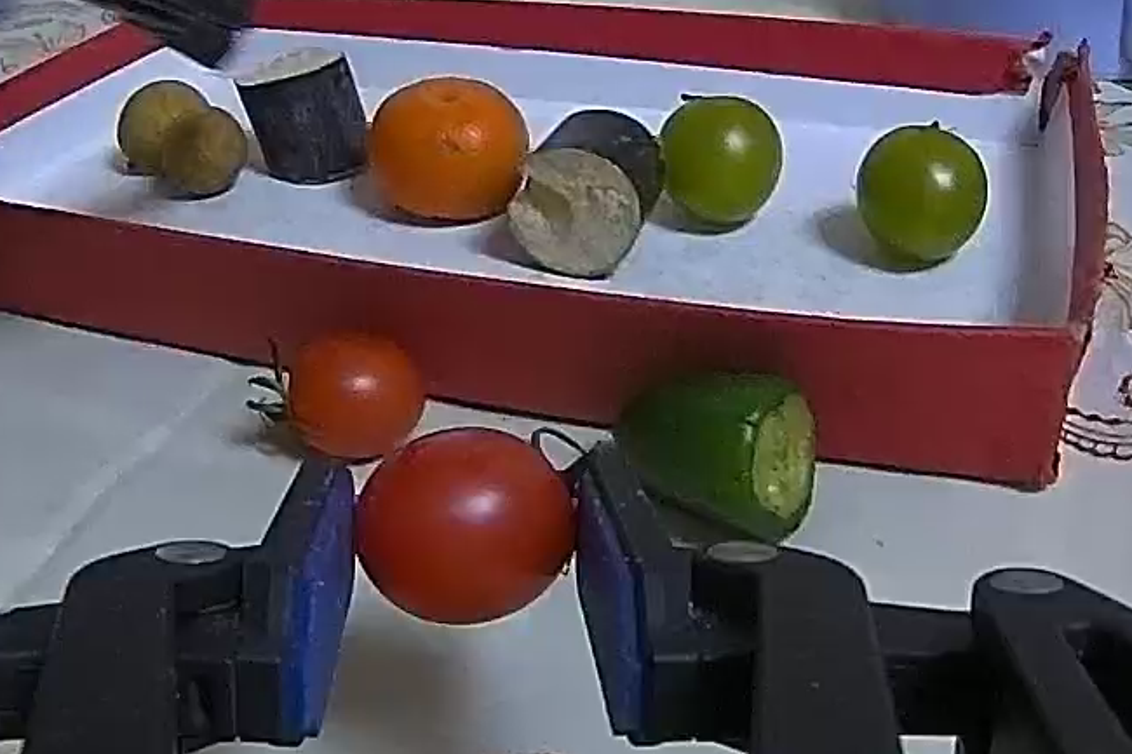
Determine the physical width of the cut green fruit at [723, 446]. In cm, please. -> approximately 3.7 centimetres
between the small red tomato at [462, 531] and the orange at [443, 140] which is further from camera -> the orange
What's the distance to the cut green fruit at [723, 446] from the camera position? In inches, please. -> approximately 8.7 inches
